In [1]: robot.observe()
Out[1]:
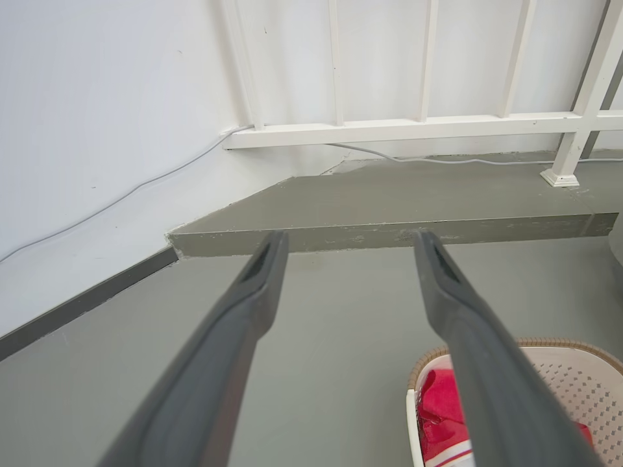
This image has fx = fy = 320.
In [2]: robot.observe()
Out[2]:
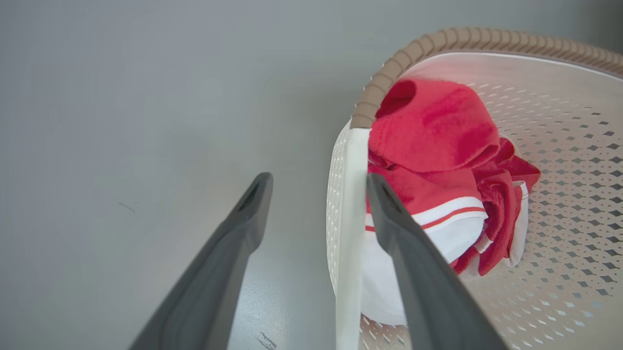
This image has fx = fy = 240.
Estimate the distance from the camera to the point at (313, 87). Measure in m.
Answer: Roughly 0.220 metres
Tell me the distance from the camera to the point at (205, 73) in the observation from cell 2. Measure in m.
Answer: Roughly 0.205 metres
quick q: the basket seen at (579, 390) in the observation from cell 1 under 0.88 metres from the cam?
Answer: Yes
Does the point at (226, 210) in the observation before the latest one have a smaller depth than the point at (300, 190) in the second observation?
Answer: No
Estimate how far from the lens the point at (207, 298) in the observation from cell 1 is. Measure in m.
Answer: Roughly 0.723 metres
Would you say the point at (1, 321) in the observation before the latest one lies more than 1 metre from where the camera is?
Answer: No
